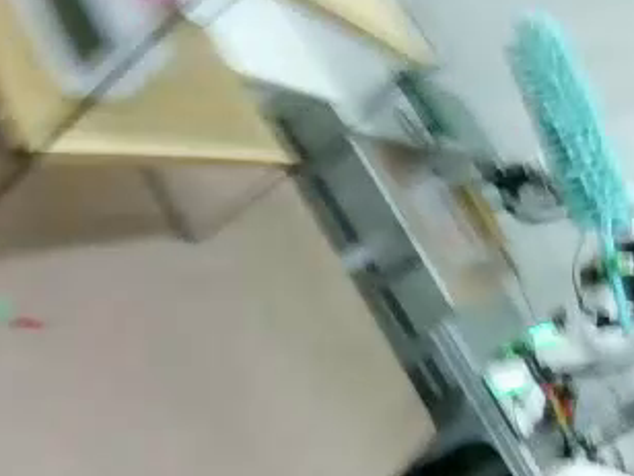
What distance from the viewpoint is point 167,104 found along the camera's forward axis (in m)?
0.65

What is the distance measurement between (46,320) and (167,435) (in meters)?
0.15

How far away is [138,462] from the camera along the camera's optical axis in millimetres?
581

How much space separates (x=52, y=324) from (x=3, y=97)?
22.5cm

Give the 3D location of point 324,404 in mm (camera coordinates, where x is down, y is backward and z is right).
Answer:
(207, -911, 10)

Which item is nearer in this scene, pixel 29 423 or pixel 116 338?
pixel 29 423

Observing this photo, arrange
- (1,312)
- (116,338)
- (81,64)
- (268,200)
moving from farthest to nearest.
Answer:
(268,200)
(116,338)
(1,312)
(81,64)

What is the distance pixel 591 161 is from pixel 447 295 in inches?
55.68

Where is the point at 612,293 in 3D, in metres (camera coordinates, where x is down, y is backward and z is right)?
(0.060, -0.893, 0.375)

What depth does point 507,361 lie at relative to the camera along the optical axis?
94.20 inches

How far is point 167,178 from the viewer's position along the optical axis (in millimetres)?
913

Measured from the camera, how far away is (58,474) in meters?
0.51

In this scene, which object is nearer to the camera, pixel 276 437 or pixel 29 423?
pixel 29 423

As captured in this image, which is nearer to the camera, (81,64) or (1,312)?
(81,64)

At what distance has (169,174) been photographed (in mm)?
924

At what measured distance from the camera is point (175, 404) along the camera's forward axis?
2.202ft

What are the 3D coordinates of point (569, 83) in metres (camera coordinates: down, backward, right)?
(-0.182, -0.804, 0.283)

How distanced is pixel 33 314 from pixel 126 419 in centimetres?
11.9

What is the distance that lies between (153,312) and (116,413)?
150 mm

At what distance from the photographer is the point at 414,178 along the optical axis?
8.167ft

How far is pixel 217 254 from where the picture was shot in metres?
0.91

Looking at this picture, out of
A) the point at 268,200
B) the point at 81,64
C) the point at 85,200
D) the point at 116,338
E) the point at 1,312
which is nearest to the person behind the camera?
the point at 81,64

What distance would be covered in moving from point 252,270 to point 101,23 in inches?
20.62
